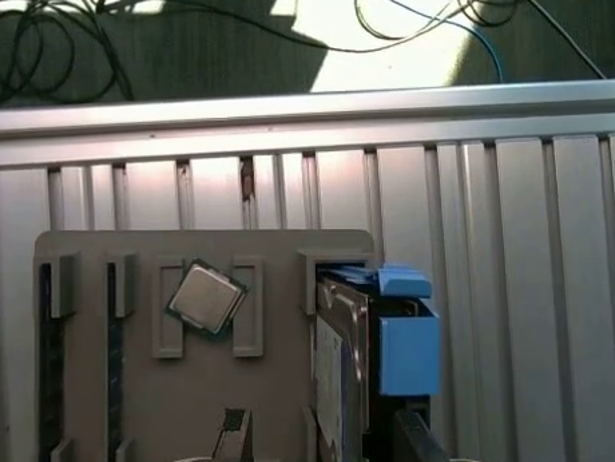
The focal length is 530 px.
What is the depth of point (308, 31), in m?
1.194
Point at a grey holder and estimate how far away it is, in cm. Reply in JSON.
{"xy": [151, 422], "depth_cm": 31.8}
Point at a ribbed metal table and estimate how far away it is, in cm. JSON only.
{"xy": [612, 301], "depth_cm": 34.9}
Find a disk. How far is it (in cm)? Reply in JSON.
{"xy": [341, 367], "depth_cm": 21.1}
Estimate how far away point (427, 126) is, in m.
0.345
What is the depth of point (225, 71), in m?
1.182
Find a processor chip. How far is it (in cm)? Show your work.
Location: (207, 297)
Opposite edges: (179, 282), (233, 316)
Size in pixels = √((233 - 179)² + (316 - 282)²) = 64 px
Actual size ≈ 3.8 cm
Distance from the camera = focal length × actual size / size in pixels = 530 × 3.8 / 64 = 31.5 cm
